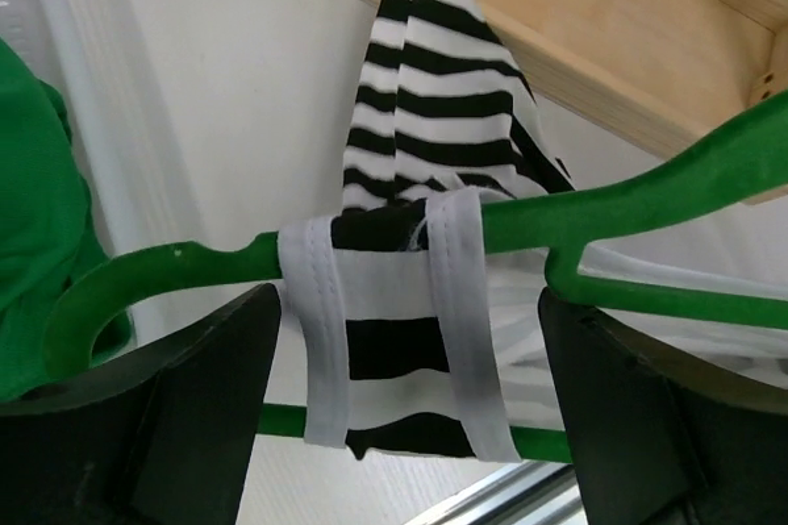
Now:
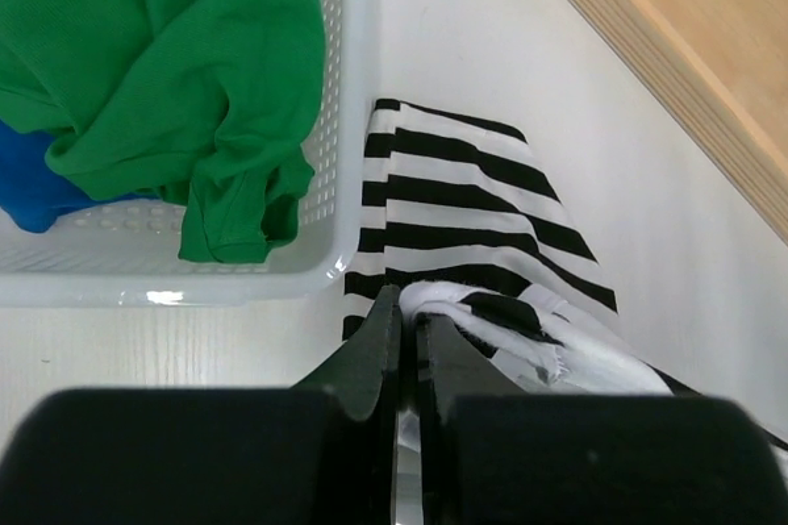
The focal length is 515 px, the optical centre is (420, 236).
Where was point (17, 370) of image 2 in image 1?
out of view
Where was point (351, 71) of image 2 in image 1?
[99, 152]
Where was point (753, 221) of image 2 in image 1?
[610, 143]
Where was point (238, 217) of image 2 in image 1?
[27, 350]
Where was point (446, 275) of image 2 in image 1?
hidden
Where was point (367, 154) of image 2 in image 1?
hidden
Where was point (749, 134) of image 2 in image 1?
[567, 64]
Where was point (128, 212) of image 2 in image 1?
out of view
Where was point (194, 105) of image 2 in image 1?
out of view
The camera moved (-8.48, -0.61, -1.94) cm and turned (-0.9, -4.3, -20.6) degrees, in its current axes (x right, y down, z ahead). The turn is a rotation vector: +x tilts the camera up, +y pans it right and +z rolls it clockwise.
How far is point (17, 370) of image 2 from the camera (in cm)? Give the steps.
Same point in image 1: out of view, so can't triangulate
Estimated depth ≈ 33.1 cm
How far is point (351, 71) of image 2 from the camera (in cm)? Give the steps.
Same point in image 1: (99, 152)
Lens distortion: small
Corrected for the turn = (99, 152) rotated by (0.9, 4.3, 20.6) degrees = (197, 50)
Shift in x = 197 − 351 = -154 px
Pixels from centre = 197 − 420 = -223 px
Depth = (focal length × move right − pixels from centre × move ahead) / shift = (515 × (-8.48) − (-223) × (-1.94)) / (-154) = (-4367.2 − 432.62) / (-154) = -4799.82 / (-154) = 31.2 cm
